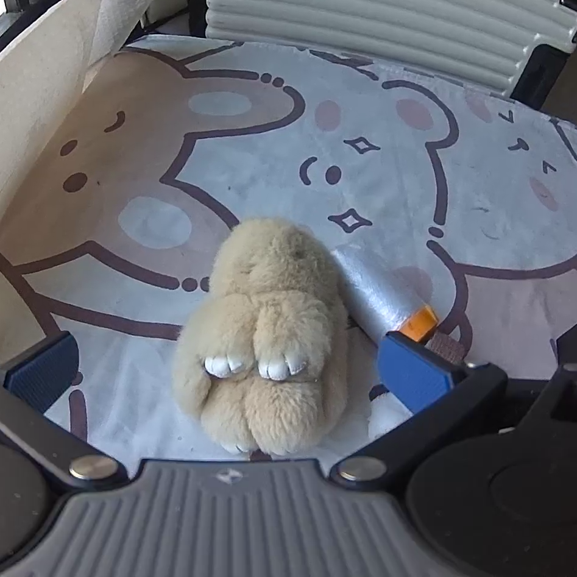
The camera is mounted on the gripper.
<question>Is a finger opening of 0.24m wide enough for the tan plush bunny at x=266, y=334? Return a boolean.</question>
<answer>true</answer>
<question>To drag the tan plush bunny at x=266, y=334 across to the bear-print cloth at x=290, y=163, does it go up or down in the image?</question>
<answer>up</answer>
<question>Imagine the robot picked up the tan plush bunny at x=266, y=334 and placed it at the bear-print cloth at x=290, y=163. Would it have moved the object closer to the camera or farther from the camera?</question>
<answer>farther</answer>
